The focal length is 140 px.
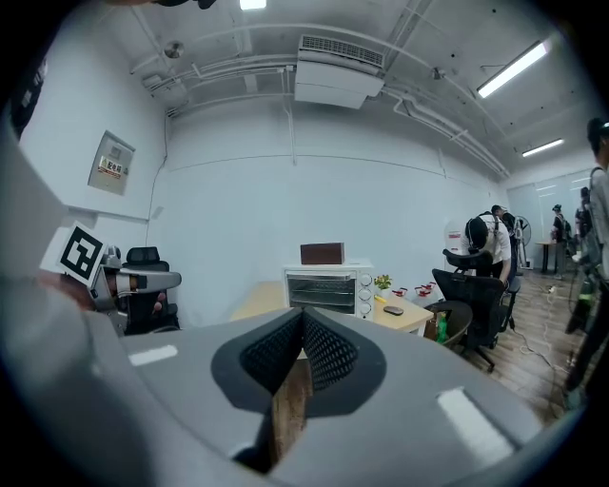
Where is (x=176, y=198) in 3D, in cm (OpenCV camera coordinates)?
(-158.6, -51.0, 140.1)

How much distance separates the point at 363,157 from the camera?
1.630 metres

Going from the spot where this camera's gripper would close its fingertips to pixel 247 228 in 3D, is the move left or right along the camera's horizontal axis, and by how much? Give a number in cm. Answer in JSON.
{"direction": "left", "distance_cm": 59.4}

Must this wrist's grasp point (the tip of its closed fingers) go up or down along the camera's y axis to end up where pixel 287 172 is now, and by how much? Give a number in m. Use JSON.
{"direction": "up", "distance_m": 0.806}

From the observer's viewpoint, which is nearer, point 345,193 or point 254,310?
point 254,310

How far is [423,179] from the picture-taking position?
171.6cm

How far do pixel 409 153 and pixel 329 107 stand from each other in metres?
1.376

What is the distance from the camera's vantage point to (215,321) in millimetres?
1401

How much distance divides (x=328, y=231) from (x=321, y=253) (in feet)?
2.982

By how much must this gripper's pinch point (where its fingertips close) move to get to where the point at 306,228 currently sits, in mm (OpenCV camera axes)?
(32, -167, 1418)

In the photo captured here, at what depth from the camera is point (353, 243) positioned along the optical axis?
1.569 m

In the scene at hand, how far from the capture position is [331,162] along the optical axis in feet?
5.197

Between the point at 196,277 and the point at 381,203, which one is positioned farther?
the point at 381,203

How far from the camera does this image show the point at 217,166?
4.783ft

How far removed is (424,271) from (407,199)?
40.94 inches

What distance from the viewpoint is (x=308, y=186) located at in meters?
1.546

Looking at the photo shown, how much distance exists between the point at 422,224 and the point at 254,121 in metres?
2.656

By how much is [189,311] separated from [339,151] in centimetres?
270.6

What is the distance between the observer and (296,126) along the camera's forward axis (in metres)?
1.562

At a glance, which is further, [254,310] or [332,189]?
[332,189]

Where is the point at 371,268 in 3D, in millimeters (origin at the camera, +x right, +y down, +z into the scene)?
(272, 119, 546)

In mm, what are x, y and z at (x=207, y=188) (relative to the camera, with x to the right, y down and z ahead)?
(-1122, -589, 1442)

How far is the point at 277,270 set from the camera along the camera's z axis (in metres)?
1.478

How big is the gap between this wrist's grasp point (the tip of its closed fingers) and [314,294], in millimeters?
592

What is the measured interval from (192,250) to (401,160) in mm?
2967
